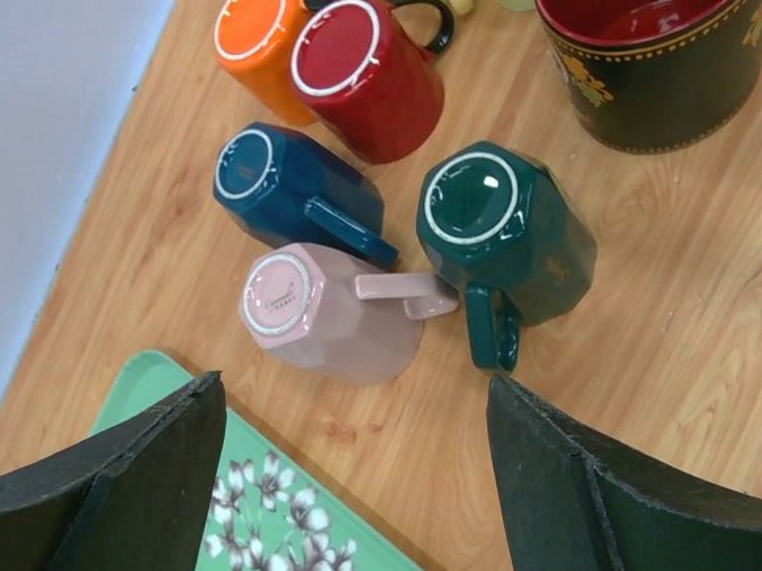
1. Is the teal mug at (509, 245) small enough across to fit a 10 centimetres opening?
Yes.
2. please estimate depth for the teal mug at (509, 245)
I'd say 26.4 centimetres.
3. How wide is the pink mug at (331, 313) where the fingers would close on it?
7.1 centimetres, roughly.
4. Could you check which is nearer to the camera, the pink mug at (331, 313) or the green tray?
The pink mug, by the look of it.
